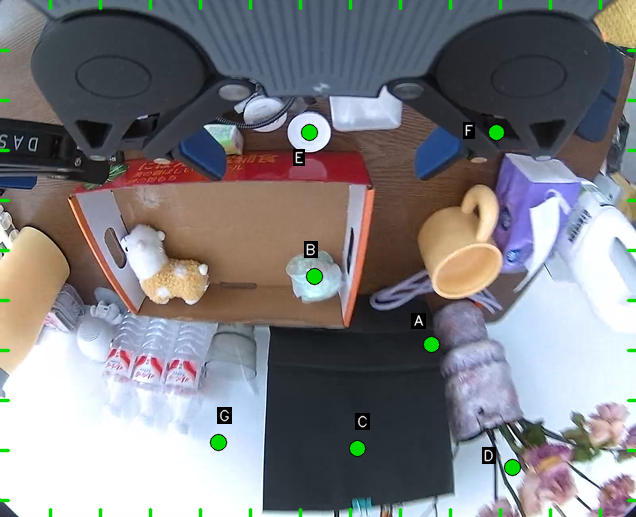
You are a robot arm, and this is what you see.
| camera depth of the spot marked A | 43 cm. |
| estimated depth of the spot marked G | 38 cm. |
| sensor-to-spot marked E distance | 27 cm. |
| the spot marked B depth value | 36 cm. |
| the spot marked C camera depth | 31 cm. |
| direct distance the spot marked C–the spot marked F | 37 cm. |
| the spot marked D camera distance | 32 cm. |
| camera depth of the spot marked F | 8 cm. |
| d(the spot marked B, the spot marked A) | 22 cm. |
